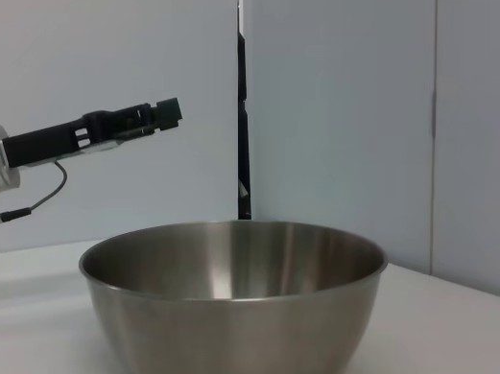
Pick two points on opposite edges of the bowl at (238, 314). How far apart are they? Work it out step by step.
True span ≈ 17.5 cm
Edges: (97, 314), (369, 314)
Span in pixels = 369 - 97 = 272 px
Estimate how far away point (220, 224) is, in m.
0.536
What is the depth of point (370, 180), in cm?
74.7
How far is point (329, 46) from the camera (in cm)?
79.5
